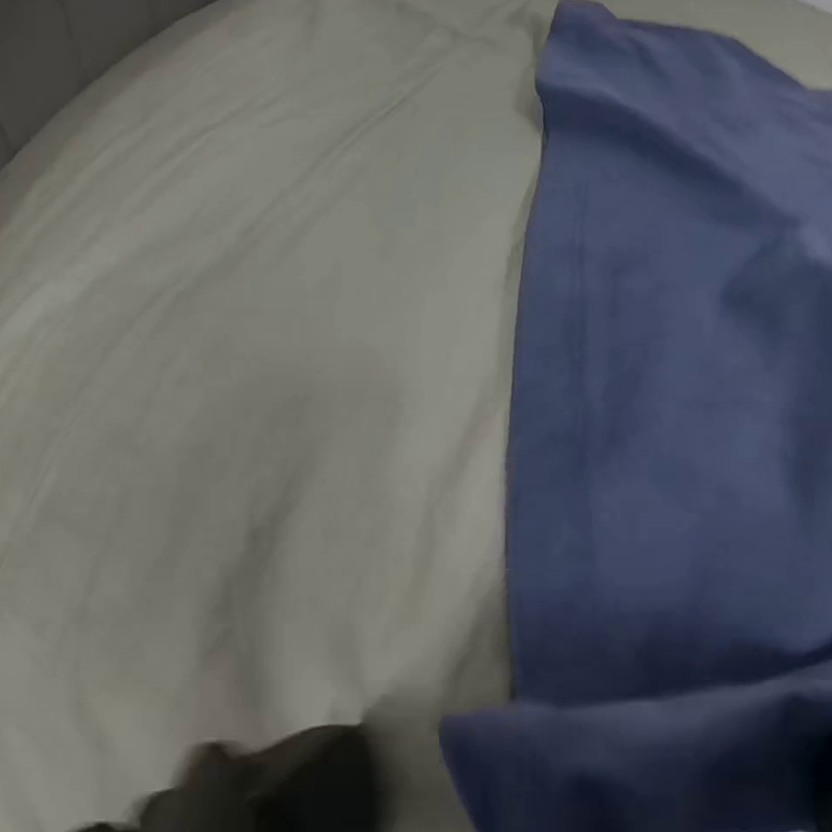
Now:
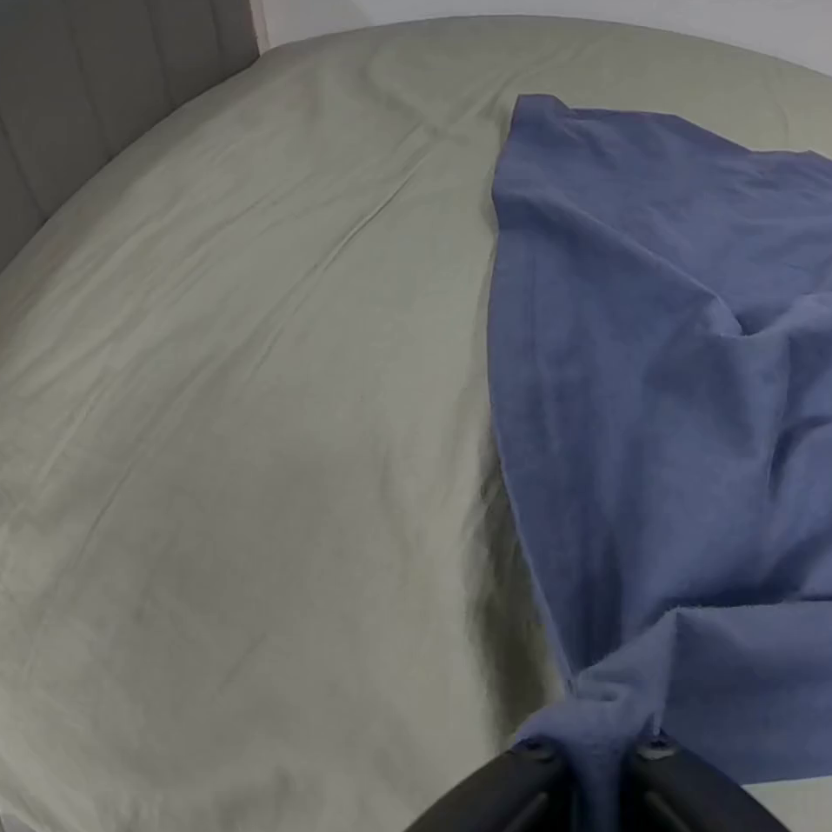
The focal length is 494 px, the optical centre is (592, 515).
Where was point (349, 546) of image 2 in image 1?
[352, 513]
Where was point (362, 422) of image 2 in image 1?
[370, 346]
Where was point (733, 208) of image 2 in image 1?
[800, 137]
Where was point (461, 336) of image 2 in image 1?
[499, 243]
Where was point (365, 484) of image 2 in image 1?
[373, 428]
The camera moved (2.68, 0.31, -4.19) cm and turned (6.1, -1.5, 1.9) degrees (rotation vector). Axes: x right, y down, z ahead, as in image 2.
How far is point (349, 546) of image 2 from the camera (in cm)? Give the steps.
Match in image 1: (352, 513)
Lens distortion: too large to triangulate
Depth by eye ≈ 15.6 cm
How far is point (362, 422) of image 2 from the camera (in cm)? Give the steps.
Match in image 1: (370, 346)
Lens distortion: too large to triangulate
Depth by eye ≈ 17.6 cm
